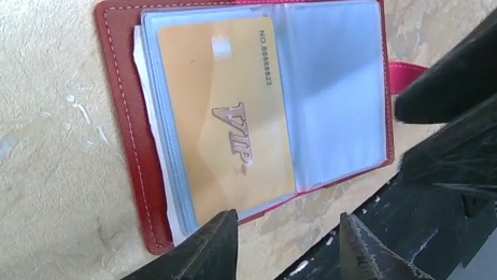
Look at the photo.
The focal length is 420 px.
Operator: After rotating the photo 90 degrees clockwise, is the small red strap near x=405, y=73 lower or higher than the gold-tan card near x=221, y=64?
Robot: lower
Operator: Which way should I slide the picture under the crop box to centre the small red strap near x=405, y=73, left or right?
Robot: left
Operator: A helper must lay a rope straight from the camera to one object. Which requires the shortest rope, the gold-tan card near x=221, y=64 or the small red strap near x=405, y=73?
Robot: the gold-tan card
